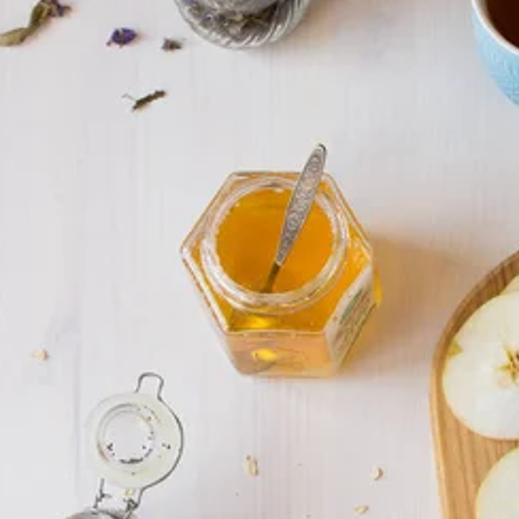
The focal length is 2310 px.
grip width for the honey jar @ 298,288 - 8.3 centimetres.
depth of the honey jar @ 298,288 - 111.0 centimetres.
